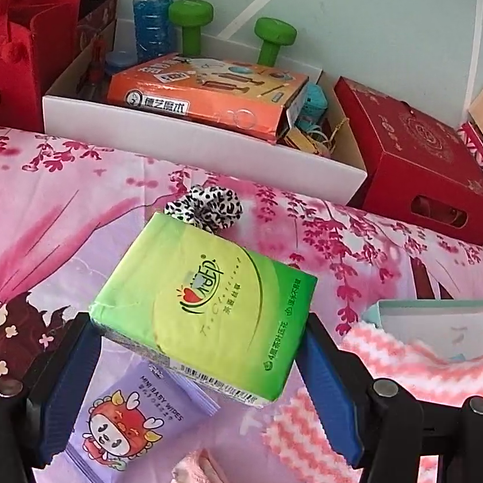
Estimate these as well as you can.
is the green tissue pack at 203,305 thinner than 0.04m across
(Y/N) N
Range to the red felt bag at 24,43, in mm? 323mm
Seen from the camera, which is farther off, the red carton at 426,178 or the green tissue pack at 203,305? the red carton
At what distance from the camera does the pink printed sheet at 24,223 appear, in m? 0.302m
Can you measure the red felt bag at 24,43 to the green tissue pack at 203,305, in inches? 14.6in
